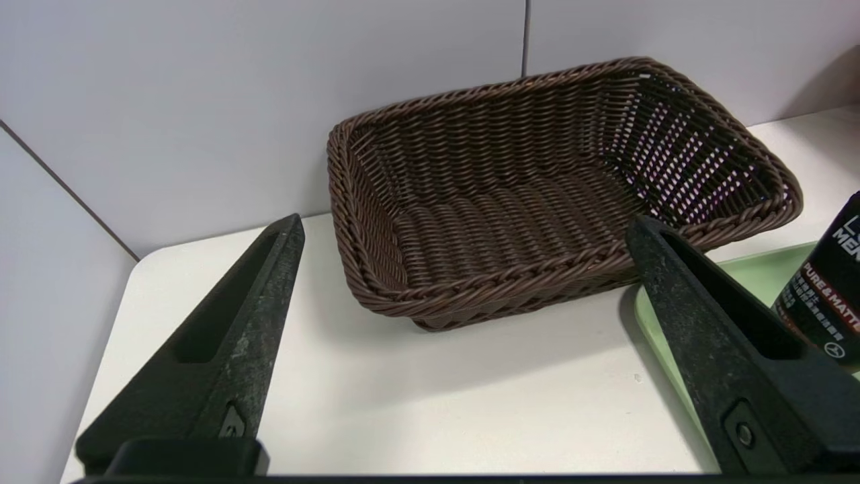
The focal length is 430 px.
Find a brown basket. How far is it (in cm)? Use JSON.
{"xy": [494, 179], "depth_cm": 41.9}
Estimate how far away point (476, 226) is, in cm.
39.7
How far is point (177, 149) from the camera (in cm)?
36.4
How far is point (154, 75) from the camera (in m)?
0.318
